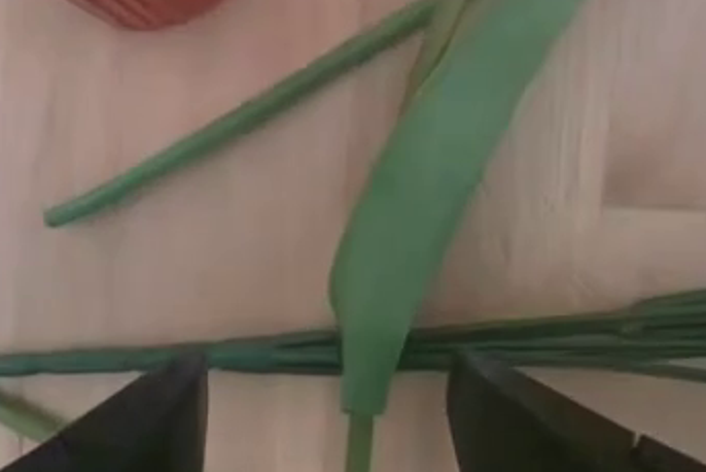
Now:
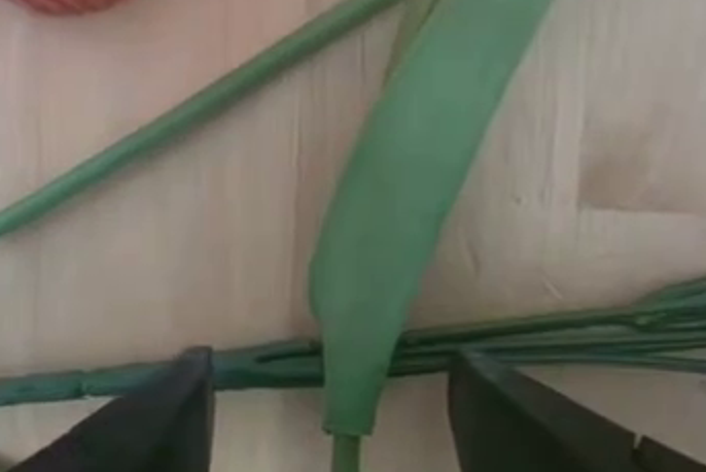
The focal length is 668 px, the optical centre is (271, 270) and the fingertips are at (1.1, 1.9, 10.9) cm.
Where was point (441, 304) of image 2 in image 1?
[464, 301]
